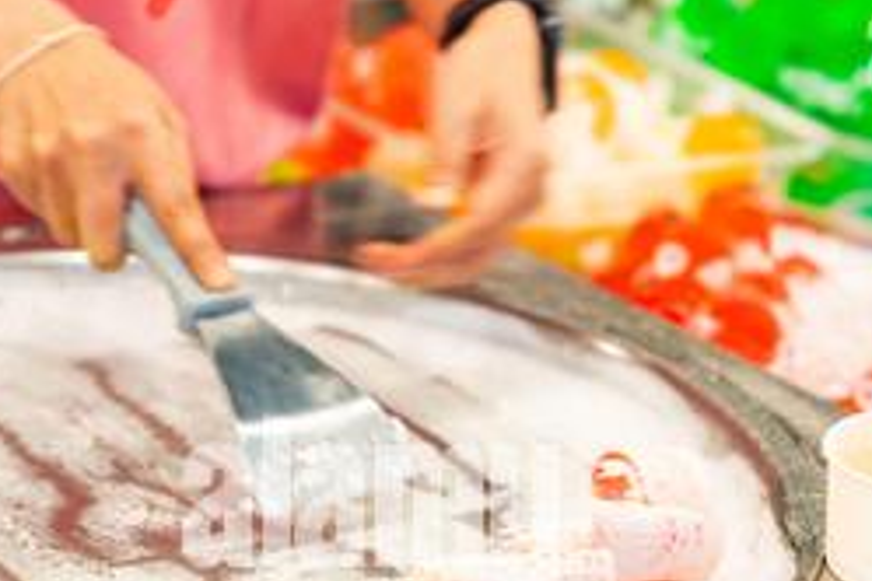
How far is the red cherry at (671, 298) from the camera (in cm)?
209.9
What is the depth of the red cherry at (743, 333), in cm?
205.3
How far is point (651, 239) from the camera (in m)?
2.25
